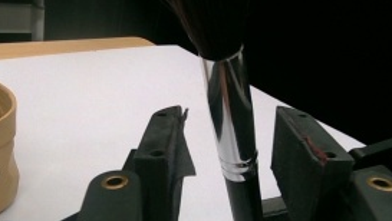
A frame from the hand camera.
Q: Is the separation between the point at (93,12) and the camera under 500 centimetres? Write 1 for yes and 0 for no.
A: 1
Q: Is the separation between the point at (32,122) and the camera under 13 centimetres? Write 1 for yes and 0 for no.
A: 0
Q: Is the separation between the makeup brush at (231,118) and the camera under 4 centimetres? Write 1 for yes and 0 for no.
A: 0
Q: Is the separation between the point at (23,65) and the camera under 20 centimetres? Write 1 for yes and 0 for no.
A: 0
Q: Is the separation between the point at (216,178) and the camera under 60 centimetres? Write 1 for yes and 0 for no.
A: 1
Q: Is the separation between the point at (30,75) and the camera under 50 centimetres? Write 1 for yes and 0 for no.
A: 1
